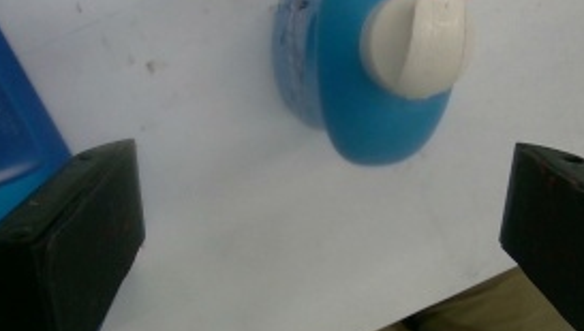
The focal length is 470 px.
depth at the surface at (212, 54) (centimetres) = 31.0
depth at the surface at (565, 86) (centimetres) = 36.9
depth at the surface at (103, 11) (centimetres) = 29.1
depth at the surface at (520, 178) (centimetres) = 9.6
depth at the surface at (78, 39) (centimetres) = 29.3
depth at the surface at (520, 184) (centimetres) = 9.6
